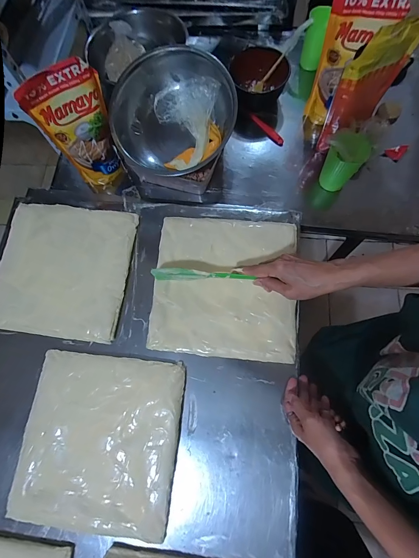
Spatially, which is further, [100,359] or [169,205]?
[169,205]

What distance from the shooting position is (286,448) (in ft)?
1.472

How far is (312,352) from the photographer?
587 mm

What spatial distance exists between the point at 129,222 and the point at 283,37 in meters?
0.716

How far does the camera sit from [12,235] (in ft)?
1.852

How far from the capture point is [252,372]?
0.486m

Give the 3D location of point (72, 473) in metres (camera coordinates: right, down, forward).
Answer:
(-0.213, 0.305, 0.444)

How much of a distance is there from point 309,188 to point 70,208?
0.530 meters

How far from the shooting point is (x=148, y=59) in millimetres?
596

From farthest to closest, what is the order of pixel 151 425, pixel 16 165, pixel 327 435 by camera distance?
pixel 16 165 → pixel 151 425 → pixel 327 435

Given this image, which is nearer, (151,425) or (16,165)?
(151,425)

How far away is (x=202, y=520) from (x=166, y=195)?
0.635 metres

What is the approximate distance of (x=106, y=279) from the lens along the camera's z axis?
20.76 inches

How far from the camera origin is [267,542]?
1.381 feet

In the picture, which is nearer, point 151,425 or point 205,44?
point 151,425

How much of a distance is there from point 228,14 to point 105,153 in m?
0.563

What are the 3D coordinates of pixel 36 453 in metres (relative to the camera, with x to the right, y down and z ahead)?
(-0.275, 0.277, 0.452)

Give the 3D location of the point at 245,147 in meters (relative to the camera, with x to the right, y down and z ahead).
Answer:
(0.087, -0.319, 0.689)

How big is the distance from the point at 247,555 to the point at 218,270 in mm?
437

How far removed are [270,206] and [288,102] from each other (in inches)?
13.35

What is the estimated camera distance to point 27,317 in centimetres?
52.1

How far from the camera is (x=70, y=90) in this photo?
505mm

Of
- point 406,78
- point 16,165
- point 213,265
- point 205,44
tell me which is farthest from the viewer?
point 16,165
